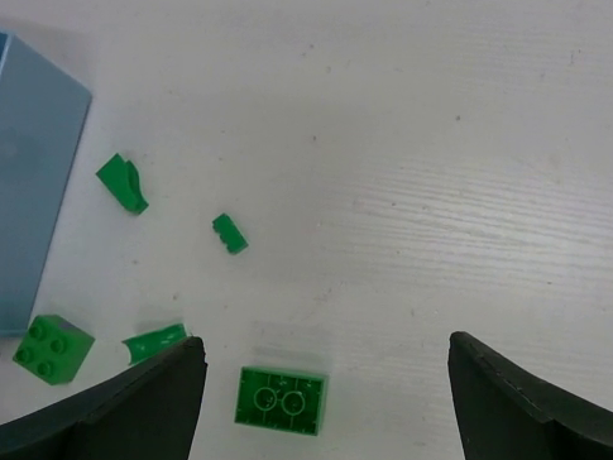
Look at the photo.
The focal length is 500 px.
- The lime-green square plastic brick @ (53,349) would fall on which page of a book spread, right or left, if the image is printed mirrored?
[A] left [B] right
- B
- To move the lime-green square plastic brick @ (53,349) toward the frame edge it is already nearest, should the wrist yaw right or left?
[A] right [B] left
- A
